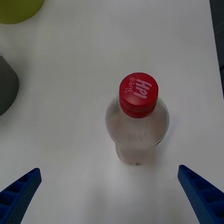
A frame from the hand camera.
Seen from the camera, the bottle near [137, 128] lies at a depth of 167mm.
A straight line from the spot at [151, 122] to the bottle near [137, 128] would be 15mm long.
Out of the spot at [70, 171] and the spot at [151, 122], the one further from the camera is the spot at [70, 171].
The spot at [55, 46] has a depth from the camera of 446mm.
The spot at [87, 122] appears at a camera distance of 362mm.
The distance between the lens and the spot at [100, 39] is 438mm.
